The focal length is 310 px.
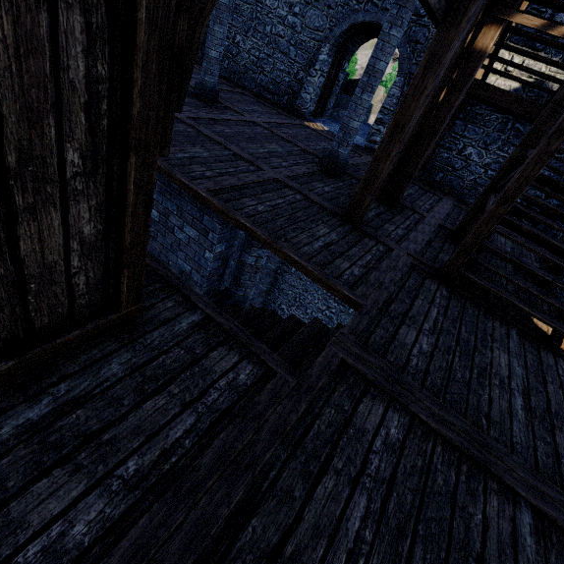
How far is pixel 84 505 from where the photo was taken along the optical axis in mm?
1674

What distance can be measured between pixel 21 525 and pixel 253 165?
608 centimetres

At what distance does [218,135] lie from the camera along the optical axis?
7196 millimetres

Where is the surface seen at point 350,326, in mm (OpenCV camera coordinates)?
(751, 486, 3445)

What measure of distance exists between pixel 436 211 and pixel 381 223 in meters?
3.05

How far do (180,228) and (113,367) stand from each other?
11.4 feet

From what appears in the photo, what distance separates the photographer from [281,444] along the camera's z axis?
7.39 feet

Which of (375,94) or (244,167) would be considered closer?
(244,167)

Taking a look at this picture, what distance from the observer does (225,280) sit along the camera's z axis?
13508 millimetres

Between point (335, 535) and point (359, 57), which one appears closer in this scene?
point (335, 535)

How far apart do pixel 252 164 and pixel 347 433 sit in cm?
548

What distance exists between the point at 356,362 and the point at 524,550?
170cm

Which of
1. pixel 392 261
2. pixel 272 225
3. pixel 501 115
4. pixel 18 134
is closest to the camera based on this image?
pixel 18 134

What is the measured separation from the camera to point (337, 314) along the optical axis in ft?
51.1

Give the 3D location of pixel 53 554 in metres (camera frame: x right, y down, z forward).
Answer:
(-1.06, 1.26, 1.51)

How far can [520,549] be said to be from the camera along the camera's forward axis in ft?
7.39

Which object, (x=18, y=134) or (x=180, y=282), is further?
(x=180, y=282)

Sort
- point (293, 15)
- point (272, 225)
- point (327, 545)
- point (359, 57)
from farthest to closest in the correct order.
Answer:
1. point (359, 57)
2. point (293, 15)
3. point (272, 225)
4. point (327, 545)

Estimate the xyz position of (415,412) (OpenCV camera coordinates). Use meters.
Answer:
(1.20, 1.16, 2.84)

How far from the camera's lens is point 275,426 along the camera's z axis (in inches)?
90.6

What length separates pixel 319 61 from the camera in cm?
1153

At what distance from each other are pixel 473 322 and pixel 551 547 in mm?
2663

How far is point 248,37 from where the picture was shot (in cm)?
1293
